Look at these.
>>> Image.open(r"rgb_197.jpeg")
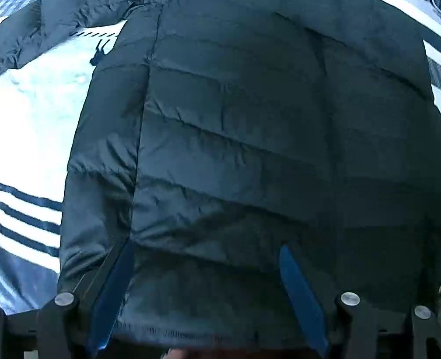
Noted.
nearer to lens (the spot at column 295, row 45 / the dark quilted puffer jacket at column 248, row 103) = dark quilted puffer jacket at column 248, row 103
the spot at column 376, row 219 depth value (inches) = 10.8
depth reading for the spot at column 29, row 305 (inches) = 8.2
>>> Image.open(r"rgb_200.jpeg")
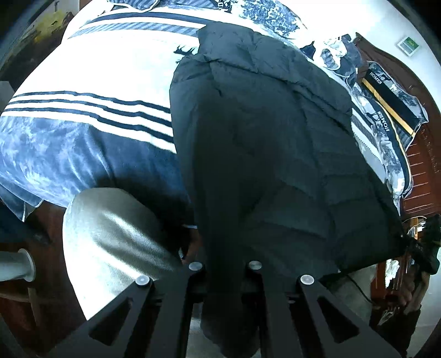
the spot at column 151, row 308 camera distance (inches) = 2.2
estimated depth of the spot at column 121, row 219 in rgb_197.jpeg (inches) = 8.8
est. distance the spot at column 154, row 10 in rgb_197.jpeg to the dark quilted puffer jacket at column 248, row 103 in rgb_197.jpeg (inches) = 8.0
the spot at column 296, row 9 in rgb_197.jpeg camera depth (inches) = 14.6
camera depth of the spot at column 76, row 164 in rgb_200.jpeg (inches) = 7.8
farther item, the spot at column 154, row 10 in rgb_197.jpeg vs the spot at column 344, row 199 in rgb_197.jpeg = spot at column 154, row 10 in rgb_197.jpeg
